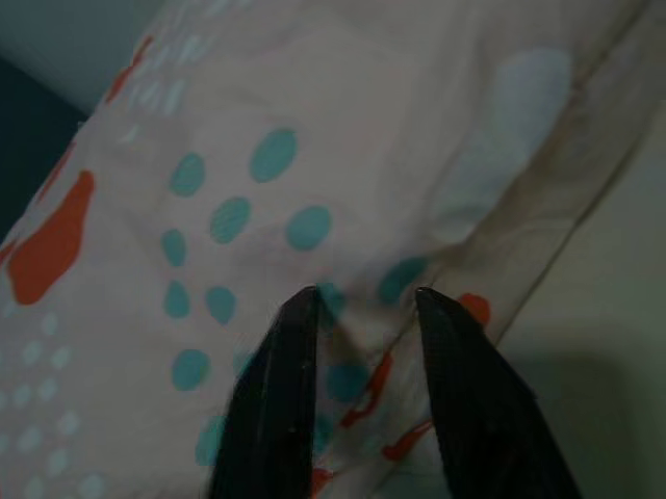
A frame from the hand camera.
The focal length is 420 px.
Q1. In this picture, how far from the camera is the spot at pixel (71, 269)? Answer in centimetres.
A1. The spot at pixel (71, 269) is at a depth of 14.6 centimetres.

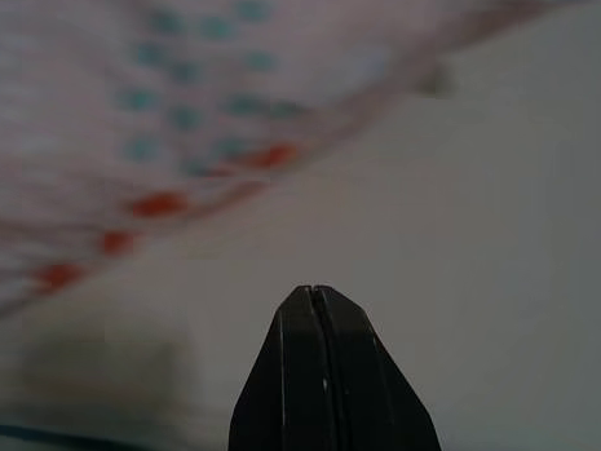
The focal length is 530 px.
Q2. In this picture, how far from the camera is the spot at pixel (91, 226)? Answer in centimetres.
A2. The spot at pixel (91, 226) is at a depth of 28.0 centimetres.

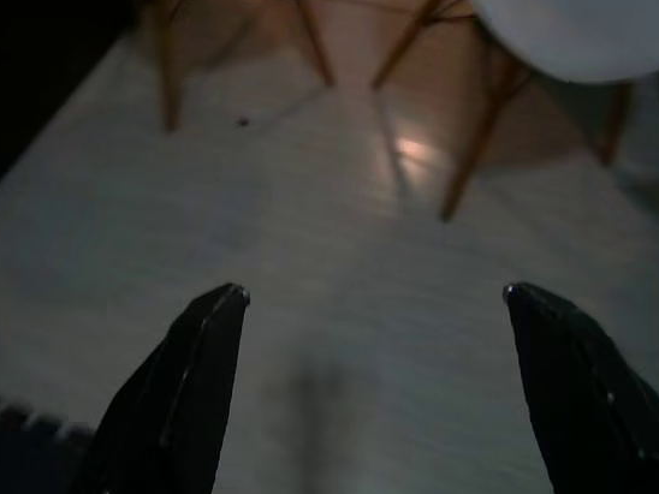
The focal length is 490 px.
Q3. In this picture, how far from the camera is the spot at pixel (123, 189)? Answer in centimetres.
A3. The spot at pixel (123, 189) is at a depth of 93.0 centimetres.

